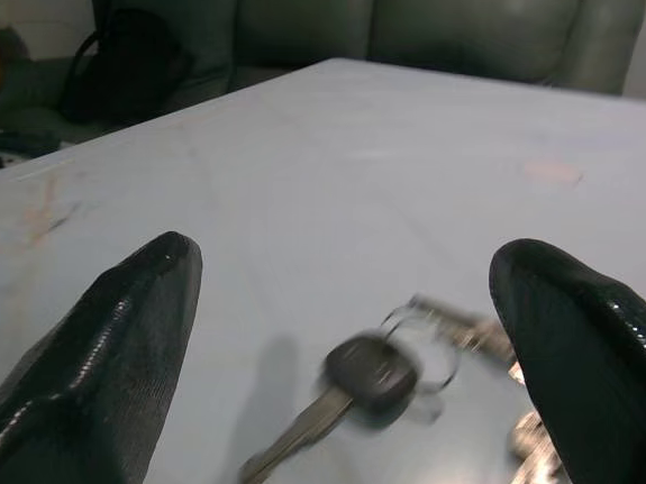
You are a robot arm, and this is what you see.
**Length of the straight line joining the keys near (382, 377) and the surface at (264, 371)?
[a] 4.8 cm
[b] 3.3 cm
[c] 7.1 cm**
[a] 4.8 cm

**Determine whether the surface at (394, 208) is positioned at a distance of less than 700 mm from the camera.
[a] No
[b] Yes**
[b] Yes

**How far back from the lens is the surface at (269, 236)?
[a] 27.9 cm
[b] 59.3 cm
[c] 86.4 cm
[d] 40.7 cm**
[a] 27.9 cm

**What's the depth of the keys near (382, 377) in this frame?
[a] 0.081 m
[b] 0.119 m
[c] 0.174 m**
[c] 0.174 m

